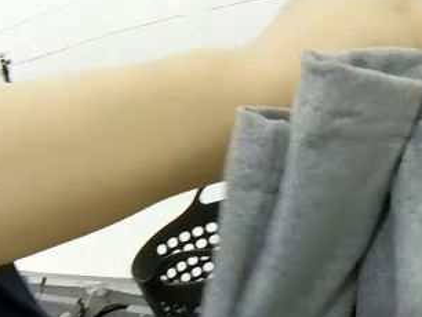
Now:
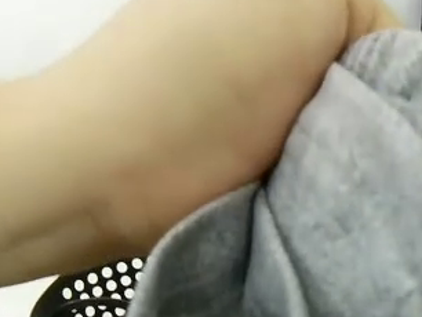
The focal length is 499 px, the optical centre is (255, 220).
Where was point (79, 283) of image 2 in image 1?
[172, 240]
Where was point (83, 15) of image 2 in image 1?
out of view
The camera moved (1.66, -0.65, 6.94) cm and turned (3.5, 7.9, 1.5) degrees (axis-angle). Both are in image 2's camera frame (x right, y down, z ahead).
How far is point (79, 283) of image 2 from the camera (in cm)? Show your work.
In image 1: (172, 240)
Lens distortion: too large to triangulate
Depth by eye ≈ 65.2 cm
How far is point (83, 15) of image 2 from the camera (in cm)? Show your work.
In image 1: out of view, so can't triangulate
Depth by eye ≈ 176.6 cm
